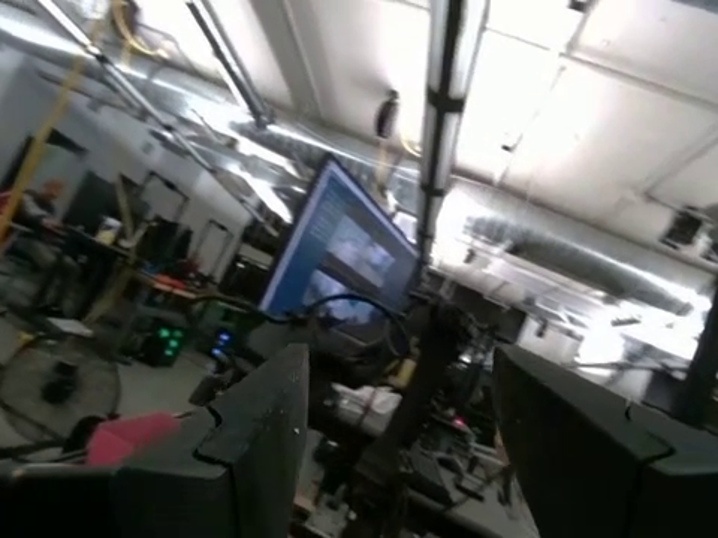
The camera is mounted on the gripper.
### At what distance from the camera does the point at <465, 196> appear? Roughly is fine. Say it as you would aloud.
four hundred thirty-two centimetres

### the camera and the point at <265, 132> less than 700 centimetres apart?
yep

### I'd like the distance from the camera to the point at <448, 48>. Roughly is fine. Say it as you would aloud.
two hundred three centimetres

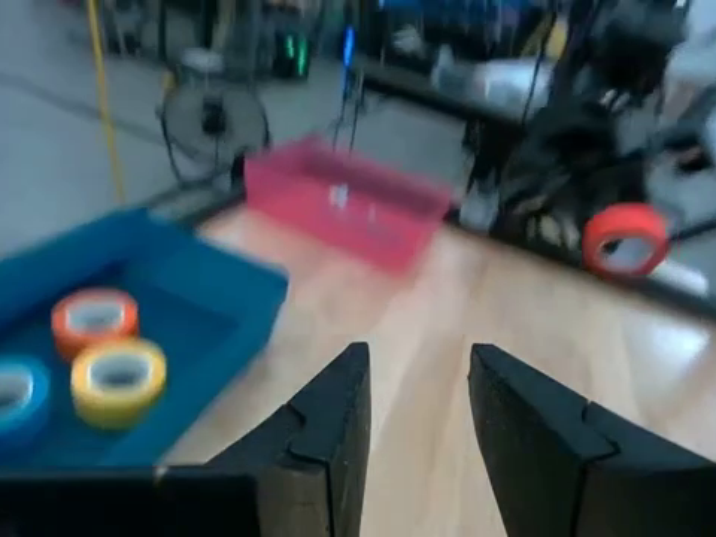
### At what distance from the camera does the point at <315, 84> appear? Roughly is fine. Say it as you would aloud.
four hundred ninety-six centimetres

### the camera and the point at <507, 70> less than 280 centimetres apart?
yep

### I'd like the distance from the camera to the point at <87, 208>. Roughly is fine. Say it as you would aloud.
two hundred twenty-two centimetres

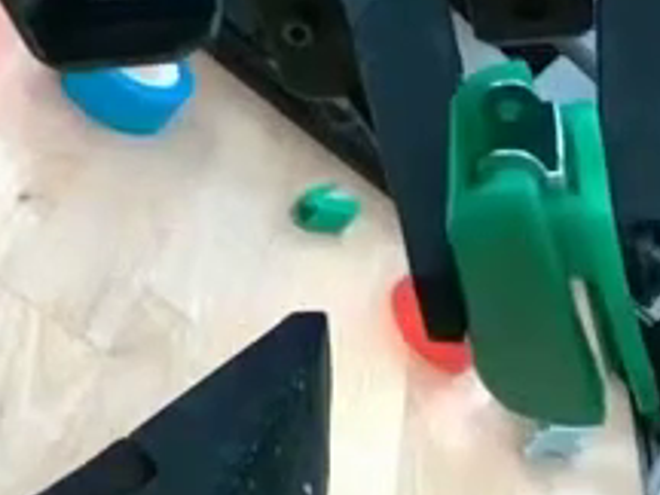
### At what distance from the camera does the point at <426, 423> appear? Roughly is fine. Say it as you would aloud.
forty-nine centimetres

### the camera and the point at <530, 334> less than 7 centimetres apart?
nope

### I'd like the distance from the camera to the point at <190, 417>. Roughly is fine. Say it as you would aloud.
eight centimetres

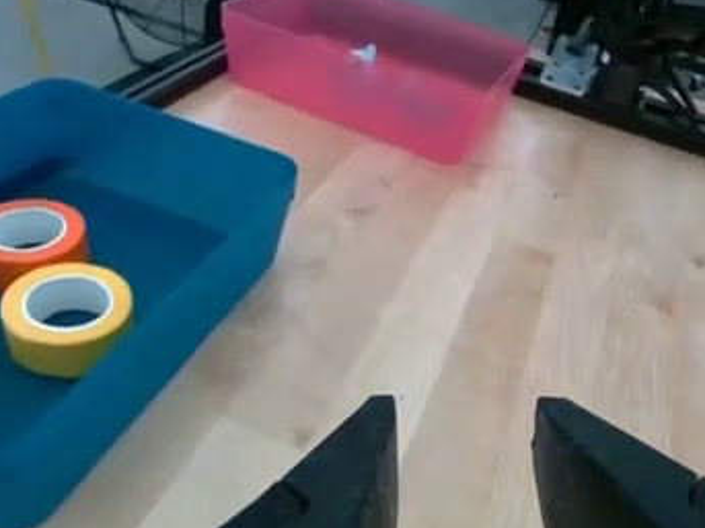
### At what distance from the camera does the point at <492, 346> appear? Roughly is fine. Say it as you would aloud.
forty-one centimetres

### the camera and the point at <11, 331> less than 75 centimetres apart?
yep

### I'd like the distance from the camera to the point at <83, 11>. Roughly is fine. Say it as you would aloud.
two hundred ninety-four centimetres

